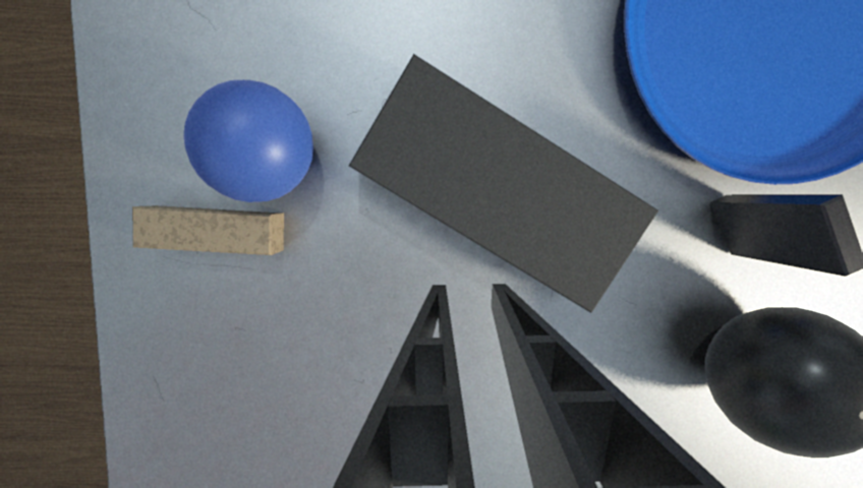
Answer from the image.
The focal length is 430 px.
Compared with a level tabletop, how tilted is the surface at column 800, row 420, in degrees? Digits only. 37
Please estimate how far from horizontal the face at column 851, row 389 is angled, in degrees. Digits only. 21
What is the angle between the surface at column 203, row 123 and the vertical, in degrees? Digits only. 67
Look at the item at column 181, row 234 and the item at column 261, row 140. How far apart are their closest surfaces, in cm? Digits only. 0.5
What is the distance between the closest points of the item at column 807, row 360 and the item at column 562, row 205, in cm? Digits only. 5.4
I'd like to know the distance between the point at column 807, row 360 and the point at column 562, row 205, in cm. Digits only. 9.8
